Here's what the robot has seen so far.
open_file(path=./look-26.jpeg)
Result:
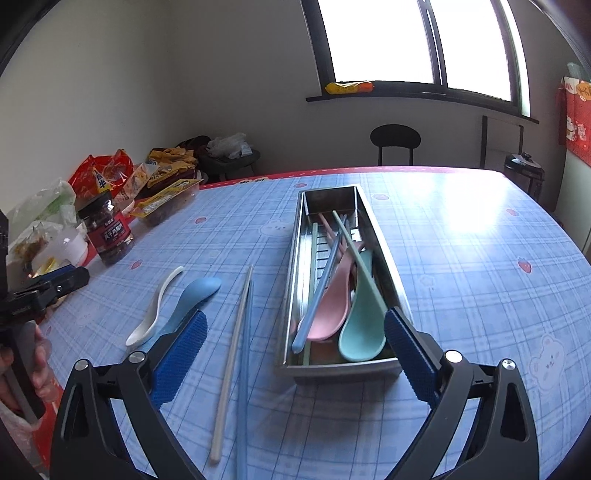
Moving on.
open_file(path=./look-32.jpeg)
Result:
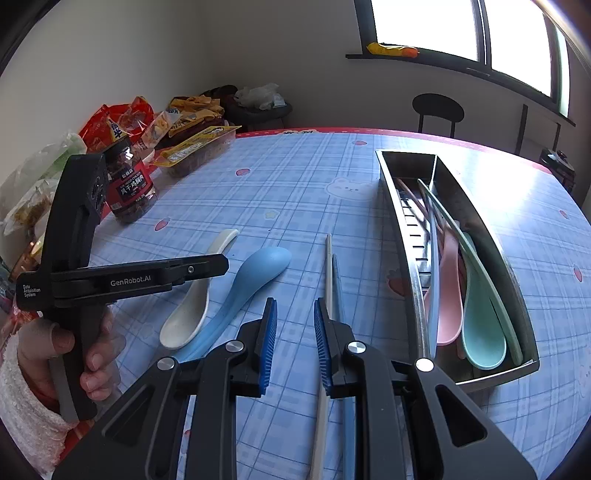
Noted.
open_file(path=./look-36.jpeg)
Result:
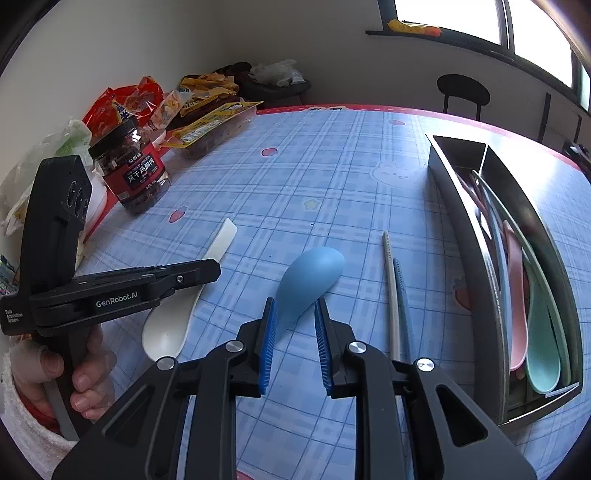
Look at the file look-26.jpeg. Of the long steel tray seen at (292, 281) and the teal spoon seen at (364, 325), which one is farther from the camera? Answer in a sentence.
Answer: Of the pair the teal spoon seen at (364, 325) and the long steel tray seen at (292, 281), the one farther out is the long steel tray.
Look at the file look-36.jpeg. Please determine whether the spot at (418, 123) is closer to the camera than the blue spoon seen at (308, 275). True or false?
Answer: False
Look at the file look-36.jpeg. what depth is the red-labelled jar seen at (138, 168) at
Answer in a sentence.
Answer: Relative to the camera, the red-labelled jar seen at (138, 168) sits at a depth of 260mm.
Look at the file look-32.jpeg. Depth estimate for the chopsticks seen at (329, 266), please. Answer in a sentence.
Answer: The distance from the camera to the chopsticks seen at (329, 266) is 196mm.
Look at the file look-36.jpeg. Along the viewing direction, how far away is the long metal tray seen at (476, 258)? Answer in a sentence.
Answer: The distance between the lens and the long metal tray seen at (476, 258) is 119mm.
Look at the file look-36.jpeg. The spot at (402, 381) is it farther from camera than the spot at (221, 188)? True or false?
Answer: False
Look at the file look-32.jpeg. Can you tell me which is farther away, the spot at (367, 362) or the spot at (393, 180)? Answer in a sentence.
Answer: Out of the spot at (367, 362) and the spot at (393, 180), the one further from the camera is the spot at (393, 180).
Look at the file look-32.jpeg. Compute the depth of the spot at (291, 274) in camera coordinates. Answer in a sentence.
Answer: Relative to the camera, the spot at (291, 274) sits at a depth of 202mm.
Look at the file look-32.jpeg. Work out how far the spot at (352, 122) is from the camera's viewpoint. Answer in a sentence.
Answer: The spot at (352, 122) appears at a camera distance of 1046mm.
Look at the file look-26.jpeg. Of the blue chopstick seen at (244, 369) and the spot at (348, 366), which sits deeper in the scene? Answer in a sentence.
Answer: Of the blue chopstick seen at (244, 369) and the spot at (348, 366), the one sitting further away is the blue chopstick seen at (244, 369).
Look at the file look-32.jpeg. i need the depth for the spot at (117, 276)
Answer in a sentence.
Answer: The camera sees the spot at (117, 276) at a depth of 103mm.
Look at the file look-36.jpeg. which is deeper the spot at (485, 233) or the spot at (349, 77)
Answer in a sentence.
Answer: Comparing how far the spot at (485, 233) and the spot at (349, 77) are from the camera, the farther is the spot at (349, 77).
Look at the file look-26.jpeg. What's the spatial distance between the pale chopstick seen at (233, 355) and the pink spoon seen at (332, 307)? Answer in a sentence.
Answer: The vector from the pale chopstick seen at (233, 355) to the pink spoon seen at (332, 307) has a length of 100mm.
